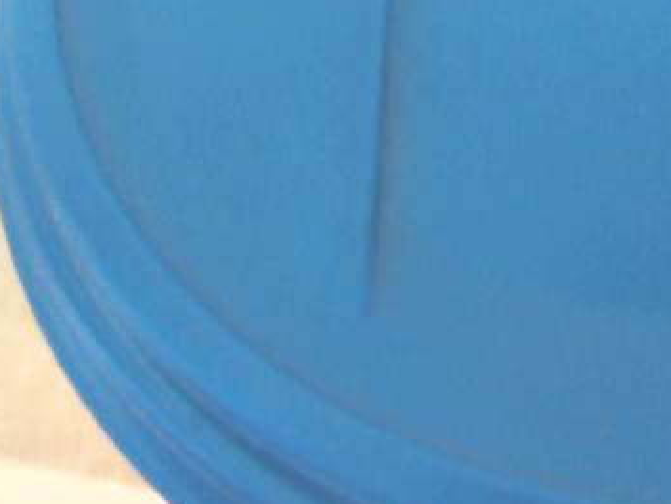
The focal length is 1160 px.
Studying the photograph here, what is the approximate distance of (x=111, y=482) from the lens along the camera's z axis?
0.42 metres

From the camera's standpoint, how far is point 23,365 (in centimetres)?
43.1

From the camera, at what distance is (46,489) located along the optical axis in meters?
0.42

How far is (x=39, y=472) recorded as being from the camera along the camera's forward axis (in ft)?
1.38

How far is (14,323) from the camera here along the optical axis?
0.43 metres
